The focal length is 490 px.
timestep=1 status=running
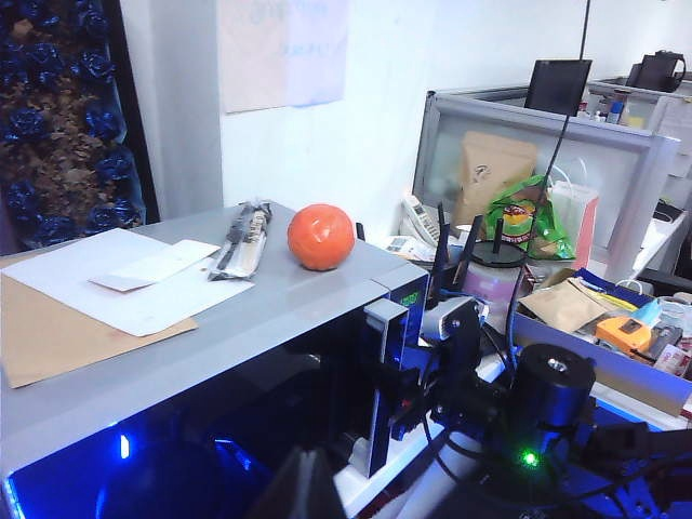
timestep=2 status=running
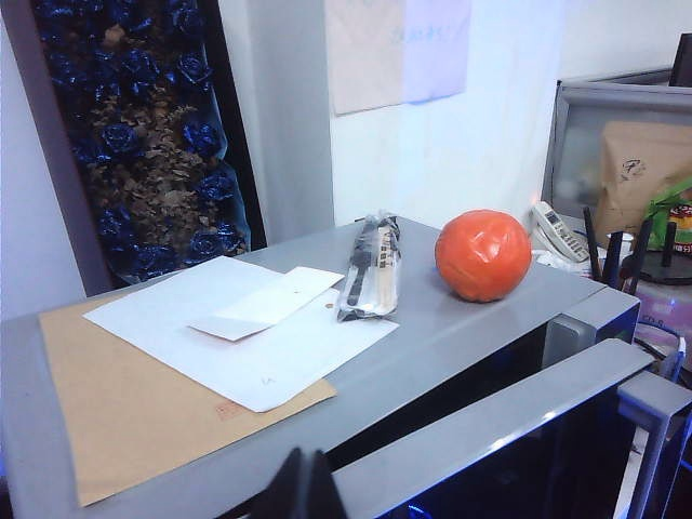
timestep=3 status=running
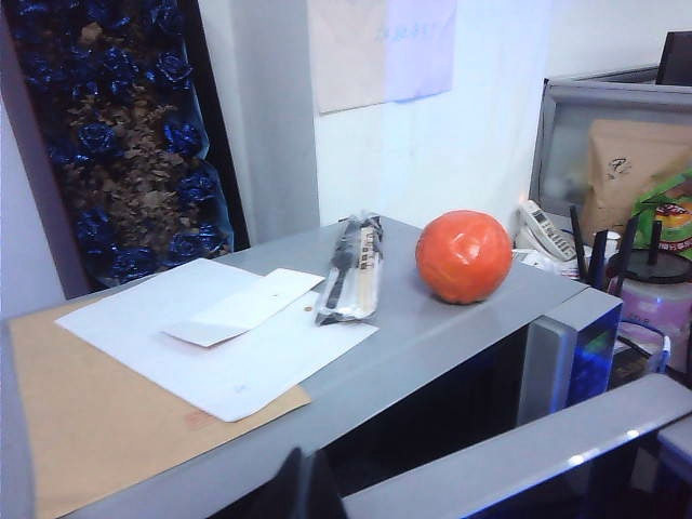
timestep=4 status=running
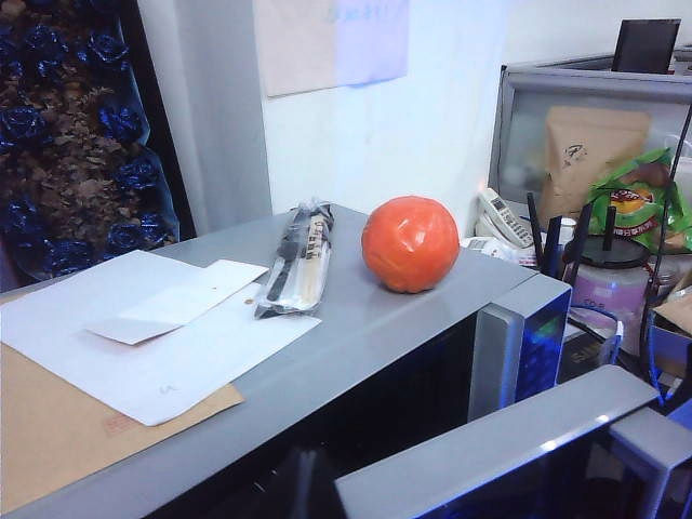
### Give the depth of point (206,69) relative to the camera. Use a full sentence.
Measured from the camera, point (206,69) is 69.8 cm away.

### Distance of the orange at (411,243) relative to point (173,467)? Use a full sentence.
A string stretched from point (173,467) to the orange at (411,243) would measure 20.4 cm.

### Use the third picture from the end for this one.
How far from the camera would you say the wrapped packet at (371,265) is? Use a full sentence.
Measured from the camera, the wrapped packet at (371,265) is 45.5 cm away.

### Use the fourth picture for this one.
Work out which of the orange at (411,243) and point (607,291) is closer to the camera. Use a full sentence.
Between the orange at (411,243) and point (607,291), the lens is nearest to the orange at (411,243).

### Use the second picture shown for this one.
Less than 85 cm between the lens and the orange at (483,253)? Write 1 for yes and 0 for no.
1

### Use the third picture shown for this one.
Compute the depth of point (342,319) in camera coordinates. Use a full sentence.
The range from the camera to point (342,319) is 37.4 cm.

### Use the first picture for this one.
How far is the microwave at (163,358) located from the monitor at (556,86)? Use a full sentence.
The microwave at (163,358) and the monitor at (556,86) are 161.6 cm apart.

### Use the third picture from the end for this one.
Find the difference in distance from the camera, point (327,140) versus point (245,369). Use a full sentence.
Subtracting the depth of point (245,369) from that of point (327,140) gives 35.7 cm.

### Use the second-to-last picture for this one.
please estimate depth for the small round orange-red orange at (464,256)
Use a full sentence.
The estimated depth of the small round orange-red orange at (464,256) from the camera is 36.7 cm.

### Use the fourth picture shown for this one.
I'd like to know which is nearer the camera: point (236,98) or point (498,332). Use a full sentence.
Looking at point (236,98) and point (498,332), the camera sits closer to point (498,332).

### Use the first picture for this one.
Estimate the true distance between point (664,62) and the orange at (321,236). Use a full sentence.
Measured in 3D, the distance from point (664,62) to the orange at (321,236) is 271.4 cm.

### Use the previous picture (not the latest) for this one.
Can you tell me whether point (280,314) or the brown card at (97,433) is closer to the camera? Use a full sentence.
Of the two, point (280,314) and the brown card at (97,433), the one nearest the camera is the brown card at (97,433).

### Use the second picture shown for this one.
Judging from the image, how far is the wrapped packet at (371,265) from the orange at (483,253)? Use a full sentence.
The Euclidean distance from the wrapped packet at (371,265) to the orange at (483,253) measures 11.7 cm.

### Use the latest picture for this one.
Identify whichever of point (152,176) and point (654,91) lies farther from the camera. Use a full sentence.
As for point (152,176) and point (654,91), the farther away is point (654,91).

